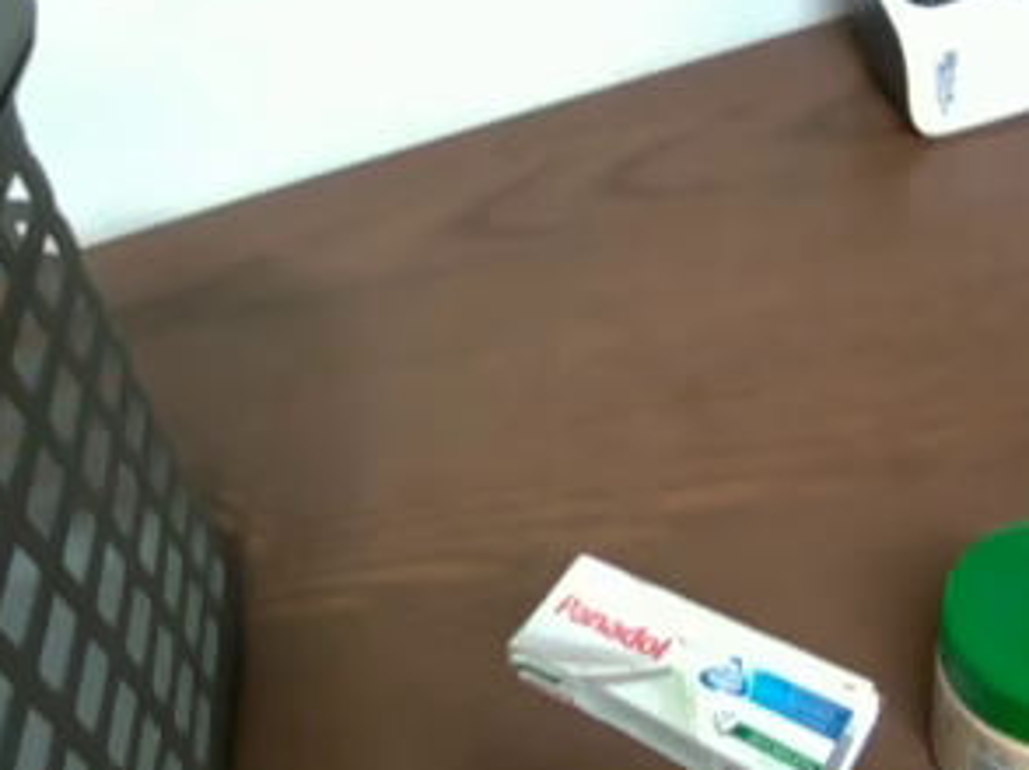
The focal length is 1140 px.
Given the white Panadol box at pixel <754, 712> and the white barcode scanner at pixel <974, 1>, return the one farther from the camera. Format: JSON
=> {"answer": "white barcode scanner"}
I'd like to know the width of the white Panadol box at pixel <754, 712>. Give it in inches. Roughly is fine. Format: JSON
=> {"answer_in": 2}
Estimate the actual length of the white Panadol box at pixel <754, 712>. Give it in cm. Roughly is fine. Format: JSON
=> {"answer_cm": 12}
